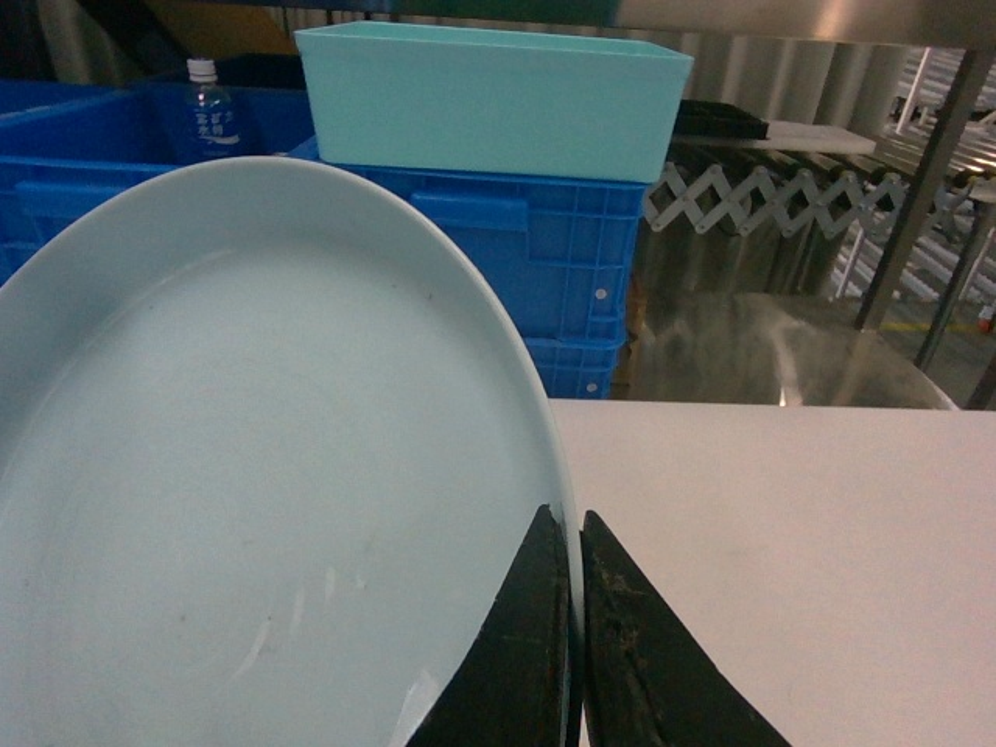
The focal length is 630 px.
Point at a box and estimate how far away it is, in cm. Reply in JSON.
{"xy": [406, 97], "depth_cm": 50.7}
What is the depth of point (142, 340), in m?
0.150
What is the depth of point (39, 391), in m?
0.152
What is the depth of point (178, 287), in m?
0.149
